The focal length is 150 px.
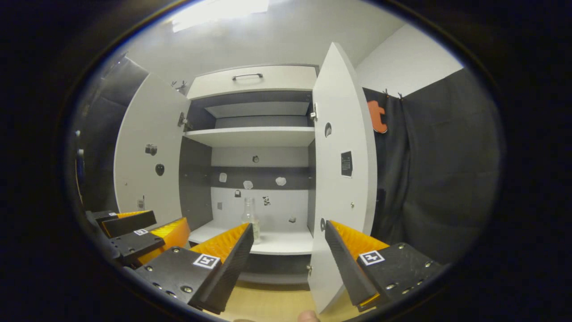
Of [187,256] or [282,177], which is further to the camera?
[282,177]

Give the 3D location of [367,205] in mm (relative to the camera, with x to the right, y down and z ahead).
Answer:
(102, 60, 156)

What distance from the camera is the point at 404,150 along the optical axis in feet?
2.370

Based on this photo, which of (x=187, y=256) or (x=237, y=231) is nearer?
(x=187, y=256)

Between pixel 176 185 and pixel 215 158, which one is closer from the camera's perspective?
pixel 176 185

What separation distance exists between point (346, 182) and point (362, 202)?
58mm

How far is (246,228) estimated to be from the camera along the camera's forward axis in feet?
0.431

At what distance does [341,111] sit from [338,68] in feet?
0.342

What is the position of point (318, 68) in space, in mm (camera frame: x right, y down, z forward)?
(127, -435, 444)

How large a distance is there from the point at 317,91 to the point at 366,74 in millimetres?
1485

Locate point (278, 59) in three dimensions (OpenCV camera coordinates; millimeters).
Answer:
(-100, -1398, 1251)

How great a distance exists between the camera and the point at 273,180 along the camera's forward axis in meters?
0.706

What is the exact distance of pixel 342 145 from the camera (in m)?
0.236

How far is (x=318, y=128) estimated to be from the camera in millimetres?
392

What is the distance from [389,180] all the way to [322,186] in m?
0.679

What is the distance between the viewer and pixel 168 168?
1.048 feet

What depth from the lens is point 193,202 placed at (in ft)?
1.583

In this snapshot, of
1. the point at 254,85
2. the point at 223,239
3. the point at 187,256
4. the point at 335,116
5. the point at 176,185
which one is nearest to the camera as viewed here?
the point at 187,256

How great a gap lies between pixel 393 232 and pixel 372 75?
170.3 cm

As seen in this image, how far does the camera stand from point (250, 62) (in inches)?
48.96

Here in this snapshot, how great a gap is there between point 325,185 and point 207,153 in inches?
23.42

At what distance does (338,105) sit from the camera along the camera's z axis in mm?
236

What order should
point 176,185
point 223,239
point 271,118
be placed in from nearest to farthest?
point 223,239 < point 176,185 < point 271,118
